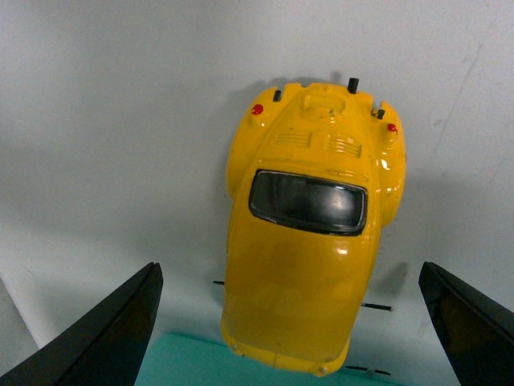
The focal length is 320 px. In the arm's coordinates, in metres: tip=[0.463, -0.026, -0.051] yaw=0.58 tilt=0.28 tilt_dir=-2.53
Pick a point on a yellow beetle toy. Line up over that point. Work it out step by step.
Yellow beetle toy: pixel (308, 240)
Going straight down, the gripper lands at: (284, 265)
Gap right in the picture ≈ 0.007 m
Gap up in the picture ≈ 0.024 m
Picture right, in the arm's axes = (cos(yaw), sin(yaw)) = (cos(0.58), sin(0.58)) = (0.836, 0.548)
Picture up, in the arm's axes = (-sin(yaw), cos(yaw)) = (-0.548, 0.836)
Move = gap right × picture right + gap up × picture up = 0.007 × (0.836, 0.548) + 0.024 × (-0.548, 0.836) = (-0.007, 0.024) m
Goal = tip + move = (0.463, -0.026) + (-0.007, 0.024) = (0.456, -0.002) m
Length of the move = √((-0.007)² + 0.024²) = 0.025 m
Lined up before the move (within 0.02 m)? 0.025 ≥ 0.02, so no
